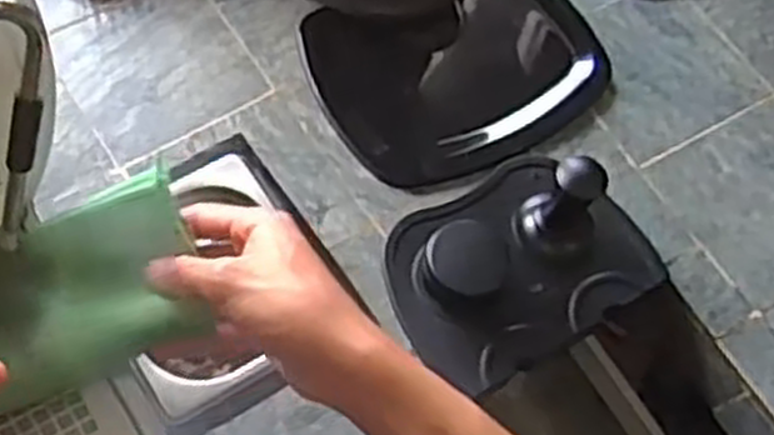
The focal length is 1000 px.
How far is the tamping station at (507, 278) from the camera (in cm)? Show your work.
Opposite edges: (406, 339), (624, 210)
Real span ≈ 18.9 cm
Apparent span = sqrt((624 - 406)^2 + (339 - 210)^2) = 253 px
Depth = focal length * real span / apparent span = 1000 * 18.9 / 253 = 74.7 cm
